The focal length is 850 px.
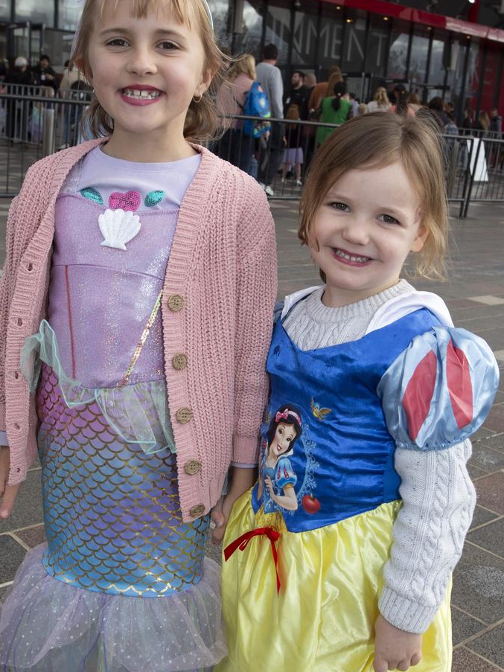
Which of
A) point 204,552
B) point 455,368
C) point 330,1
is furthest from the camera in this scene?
point 330,1

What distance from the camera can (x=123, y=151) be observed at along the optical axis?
1659 mm

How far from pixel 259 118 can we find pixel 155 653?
893 centimetres

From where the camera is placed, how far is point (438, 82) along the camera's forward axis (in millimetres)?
23075

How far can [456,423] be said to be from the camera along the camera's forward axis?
144 cm

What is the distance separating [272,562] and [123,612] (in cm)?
32

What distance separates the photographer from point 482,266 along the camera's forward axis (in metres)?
8.37

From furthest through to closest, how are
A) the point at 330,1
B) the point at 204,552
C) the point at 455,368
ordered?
the point at 330,1 > the point at 204,552 > the point at 455,368

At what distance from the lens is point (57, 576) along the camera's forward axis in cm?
175

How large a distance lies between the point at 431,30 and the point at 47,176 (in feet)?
74.4

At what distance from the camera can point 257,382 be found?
1.69 m

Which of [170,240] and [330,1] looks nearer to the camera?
[170,240]

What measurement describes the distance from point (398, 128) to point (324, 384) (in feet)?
1.62

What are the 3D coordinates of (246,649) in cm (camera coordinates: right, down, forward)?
(-1, 62, 167)

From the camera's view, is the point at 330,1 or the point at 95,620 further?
the point at 330,1

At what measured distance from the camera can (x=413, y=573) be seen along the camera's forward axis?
1479 mm

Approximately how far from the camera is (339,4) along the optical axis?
20.0 m

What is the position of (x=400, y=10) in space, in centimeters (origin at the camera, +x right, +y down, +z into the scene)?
(369, -812, 2106)

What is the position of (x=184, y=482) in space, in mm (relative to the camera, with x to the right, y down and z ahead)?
(-128, 281, 1619)

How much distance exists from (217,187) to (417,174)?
1.25ft

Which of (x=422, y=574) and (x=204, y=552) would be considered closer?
(x=422, y=574)

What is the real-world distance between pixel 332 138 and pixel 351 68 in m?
20.9

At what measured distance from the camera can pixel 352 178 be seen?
1.55m
